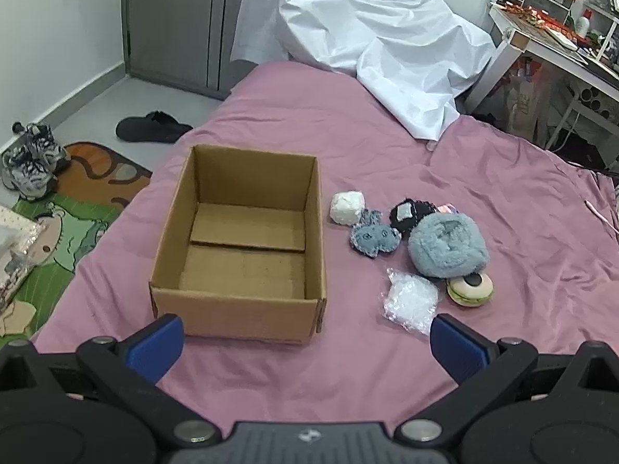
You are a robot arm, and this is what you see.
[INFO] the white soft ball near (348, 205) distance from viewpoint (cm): 51
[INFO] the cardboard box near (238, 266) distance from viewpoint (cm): 45
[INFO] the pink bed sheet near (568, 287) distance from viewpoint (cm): 50
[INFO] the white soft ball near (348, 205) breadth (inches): 2
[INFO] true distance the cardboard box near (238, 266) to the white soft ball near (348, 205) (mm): 165
